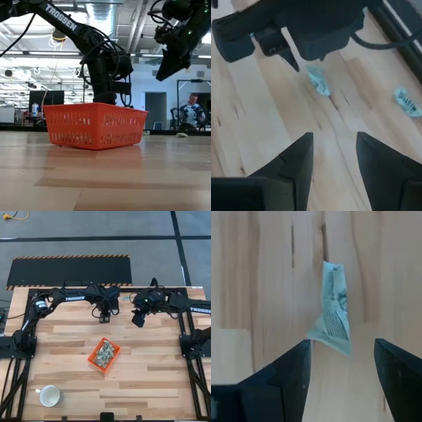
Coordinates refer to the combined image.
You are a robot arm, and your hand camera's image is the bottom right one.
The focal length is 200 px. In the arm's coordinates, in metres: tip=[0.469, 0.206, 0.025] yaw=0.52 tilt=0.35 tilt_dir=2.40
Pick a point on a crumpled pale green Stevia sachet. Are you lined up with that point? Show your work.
Crumpled pale green Stevia sachet: pixel (334, 314)
Where the gripper would land: (345, 344)
Gap right in the image ~ -0.006 m
Gap up in the image ~ 0.017 m
Image right, in the arm's axes = (cos(yaw), sin(yaw)) = (cos(0.52), sin(0.52)) = (0.868, 0.497)
Image up, in the arm's axes = (-sin(yaw), cos(yaw)) = (-0.497, 0.868)
Move = gap right * image right + gap up * image up = -0.006 * (0.868, 0.497) + 0.017 * (-0.497, 0.868) = (-0.014, 0.012) m
New position = tip + move = (0.469, 0.206) + (-0.014, 0.012) = (0.455, 0.218) m
Distance to move = sqrt((-0.014)**2 + 0.012**2) = 0.018 m
Lined up (within 0.02 m)? 0.018 < 0.02, so yes
